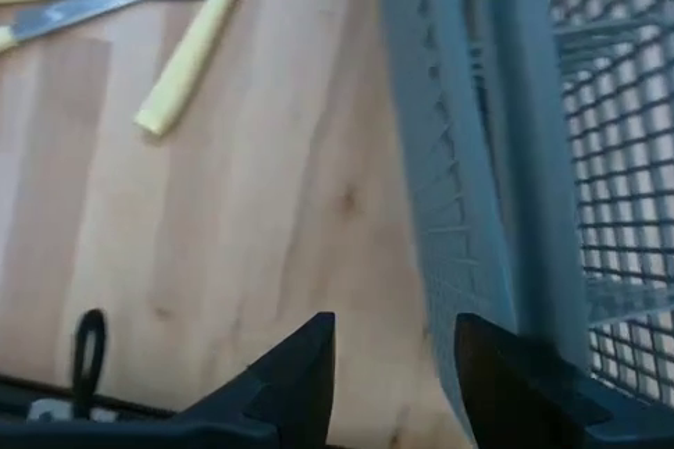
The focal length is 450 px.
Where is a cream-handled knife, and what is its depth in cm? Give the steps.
Location: (186, 67)
Edge pixels: (172, 54), (202, 71)
Apparent size = sqrt((202 - 172)^2 + (71 - 54)^2) = 34 px
True size: about 2.2 cm
Distance from the camera = focal length * true size / apparent size = 450 * 2.2 / 34 = 29.1 cm
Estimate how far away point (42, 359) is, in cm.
30.1
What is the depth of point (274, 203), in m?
0.30
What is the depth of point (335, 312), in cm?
30.7
